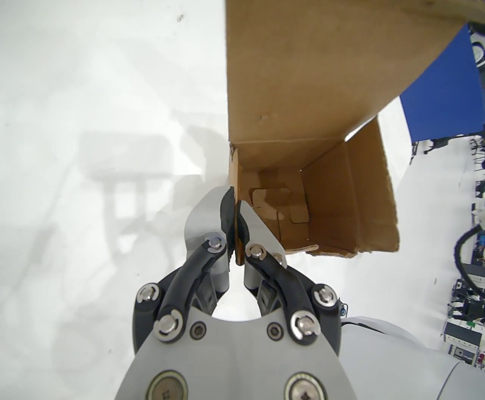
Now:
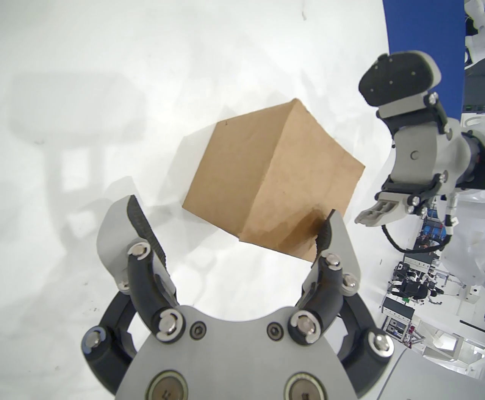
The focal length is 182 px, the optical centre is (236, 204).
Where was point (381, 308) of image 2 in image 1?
[443, 336]
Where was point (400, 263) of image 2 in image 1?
[458, 281]
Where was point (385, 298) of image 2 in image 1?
[447, 324]
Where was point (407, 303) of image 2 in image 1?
[473, 327]
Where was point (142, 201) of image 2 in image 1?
[171, 222]
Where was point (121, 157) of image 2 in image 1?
[155, 189]
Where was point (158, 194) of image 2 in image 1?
[183, 216]
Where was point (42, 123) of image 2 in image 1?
[102, 170]
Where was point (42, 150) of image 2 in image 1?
[102, 188]
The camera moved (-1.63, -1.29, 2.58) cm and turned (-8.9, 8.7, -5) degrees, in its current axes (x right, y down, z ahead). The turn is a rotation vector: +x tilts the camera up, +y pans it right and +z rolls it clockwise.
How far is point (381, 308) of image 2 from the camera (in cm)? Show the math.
Match in image 1: (443, 336)
Lens distortion: too large to triangulate
Depth by eye ≈ 517.9 cm
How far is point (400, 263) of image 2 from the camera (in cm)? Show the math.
Match in image 1: (458, 281)
Lens distortion: too large to triangulate
Depth by eye ≈ 486.2 cm
